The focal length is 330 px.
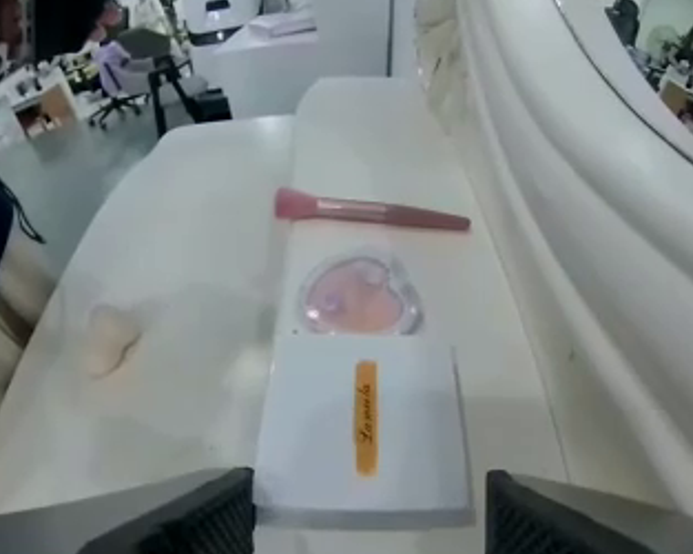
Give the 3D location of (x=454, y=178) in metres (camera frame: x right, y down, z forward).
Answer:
(0.078, -0.073, 0.233)

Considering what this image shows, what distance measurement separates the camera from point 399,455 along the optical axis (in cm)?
10.3

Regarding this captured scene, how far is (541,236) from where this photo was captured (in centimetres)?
10.3

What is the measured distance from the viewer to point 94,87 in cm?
298.3

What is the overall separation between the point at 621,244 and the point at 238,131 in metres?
0.572

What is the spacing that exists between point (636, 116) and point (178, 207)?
1.418 ft

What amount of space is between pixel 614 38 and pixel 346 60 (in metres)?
1.229

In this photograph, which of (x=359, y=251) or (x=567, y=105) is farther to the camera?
(x=359, y=251)

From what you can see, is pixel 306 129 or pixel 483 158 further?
pixel 306 129

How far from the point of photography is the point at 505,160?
12.9 centimetres

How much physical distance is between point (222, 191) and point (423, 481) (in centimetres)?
39.7

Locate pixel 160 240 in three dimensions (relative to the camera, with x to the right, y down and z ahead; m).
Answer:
(-0.206, -0.043, 0.351)

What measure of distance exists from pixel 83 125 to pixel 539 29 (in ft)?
15.160

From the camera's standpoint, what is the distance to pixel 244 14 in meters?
2.140

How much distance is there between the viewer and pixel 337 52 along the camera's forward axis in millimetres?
1105

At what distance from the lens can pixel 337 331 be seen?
0.481 ft

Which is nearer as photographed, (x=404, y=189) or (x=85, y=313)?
(x=404, y=189)

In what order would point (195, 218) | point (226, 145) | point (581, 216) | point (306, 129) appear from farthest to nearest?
1. point (226, 145)
2. point (195, 218)
3. point (306, 129)
4. point (581, 216)

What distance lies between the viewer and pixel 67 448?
0.653ft

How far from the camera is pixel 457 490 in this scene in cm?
9.7

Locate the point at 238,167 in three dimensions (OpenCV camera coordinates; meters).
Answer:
(-0.148, -0.150, 0.444)

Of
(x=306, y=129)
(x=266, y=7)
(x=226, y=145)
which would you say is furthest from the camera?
(x=266, y=7)

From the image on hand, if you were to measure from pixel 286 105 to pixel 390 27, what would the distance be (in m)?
0.473
